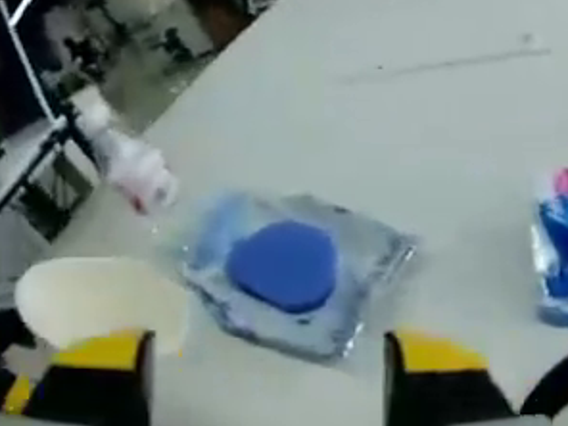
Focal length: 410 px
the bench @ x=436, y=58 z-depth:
44.0 cm.
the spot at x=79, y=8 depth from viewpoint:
426.3 cm.
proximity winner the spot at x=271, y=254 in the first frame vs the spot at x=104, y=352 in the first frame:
The spot at x=104, y=352 in the first frame.
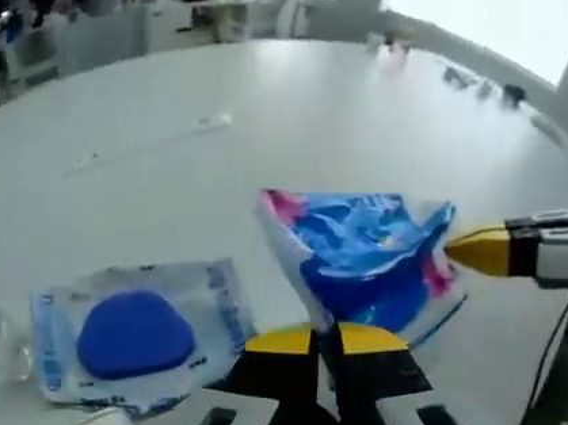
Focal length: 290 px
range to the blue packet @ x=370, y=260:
13.2 cm.
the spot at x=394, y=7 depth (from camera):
193.8 cm.
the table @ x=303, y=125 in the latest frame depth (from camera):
48.5 cm.
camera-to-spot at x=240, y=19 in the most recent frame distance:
251.0 cm.
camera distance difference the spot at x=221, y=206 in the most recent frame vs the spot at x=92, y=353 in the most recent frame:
15.1 cm.
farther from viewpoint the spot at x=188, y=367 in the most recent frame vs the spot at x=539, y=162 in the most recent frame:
The spot at x=539, y=162 in the most recent frame.
